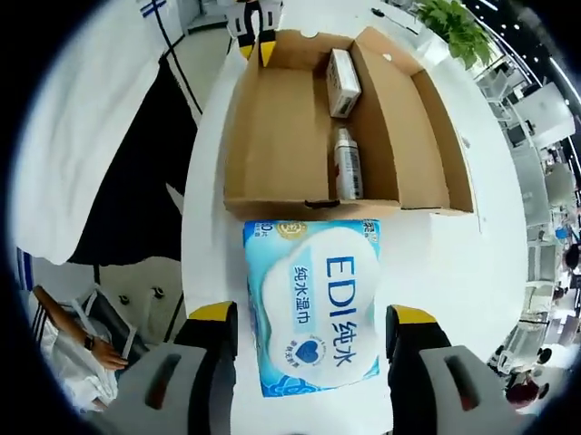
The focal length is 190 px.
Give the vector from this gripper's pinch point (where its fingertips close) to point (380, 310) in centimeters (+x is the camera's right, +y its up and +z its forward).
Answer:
(9.7, -7.1, 10.9)

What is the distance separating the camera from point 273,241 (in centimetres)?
11.5

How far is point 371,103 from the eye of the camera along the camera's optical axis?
192mm

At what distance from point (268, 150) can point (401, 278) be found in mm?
264

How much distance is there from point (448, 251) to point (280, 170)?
1.060ft

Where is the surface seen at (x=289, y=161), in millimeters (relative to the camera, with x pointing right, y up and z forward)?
(-21, 79, 243)

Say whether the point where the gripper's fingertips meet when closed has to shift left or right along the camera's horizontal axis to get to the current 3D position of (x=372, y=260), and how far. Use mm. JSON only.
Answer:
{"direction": "right", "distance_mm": 33}

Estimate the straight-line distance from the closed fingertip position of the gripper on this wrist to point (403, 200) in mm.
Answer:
119

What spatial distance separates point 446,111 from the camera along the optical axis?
0.22 meters

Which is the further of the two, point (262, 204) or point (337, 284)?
point (262, 204)

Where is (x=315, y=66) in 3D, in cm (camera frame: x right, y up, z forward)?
(2.0, 28.9, 26.8)

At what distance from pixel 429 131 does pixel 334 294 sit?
11.60 inches

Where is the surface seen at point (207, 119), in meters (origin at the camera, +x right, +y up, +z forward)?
(-0.149, 0.158, 0.235)

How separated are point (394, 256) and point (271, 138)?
242mm

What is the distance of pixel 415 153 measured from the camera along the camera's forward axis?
7.67 inches

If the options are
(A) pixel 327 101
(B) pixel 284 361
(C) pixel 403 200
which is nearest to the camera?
(B) pixel 284 361

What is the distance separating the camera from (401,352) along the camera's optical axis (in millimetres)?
61

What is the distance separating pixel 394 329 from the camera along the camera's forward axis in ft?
0.25

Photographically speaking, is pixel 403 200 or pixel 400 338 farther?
pixel 403 200

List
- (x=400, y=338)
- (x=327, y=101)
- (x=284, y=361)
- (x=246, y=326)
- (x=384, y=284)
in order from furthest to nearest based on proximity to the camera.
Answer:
(x=327, y=101)
(x=384, y=284)
(x=246, y=326)
(x=284, y=361)
(x=400, y=338)

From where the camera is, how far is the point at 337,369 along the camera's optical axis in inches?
3.93

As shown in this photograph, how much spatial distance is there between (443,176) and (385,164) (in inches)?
5.47

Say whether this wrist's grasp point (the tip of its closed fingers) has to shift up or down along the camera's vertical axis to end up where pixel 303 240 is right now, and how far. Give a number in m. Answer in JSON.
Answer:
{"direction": "up", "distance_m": 0.044}

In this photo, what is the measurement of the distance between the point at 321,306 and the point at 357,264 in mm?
34

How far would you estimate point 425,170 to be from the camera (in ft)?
0.66

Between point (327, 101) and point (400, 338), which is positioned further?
point (327, 101)

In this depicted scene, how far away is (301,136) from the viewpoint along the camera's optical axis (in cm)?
25.2
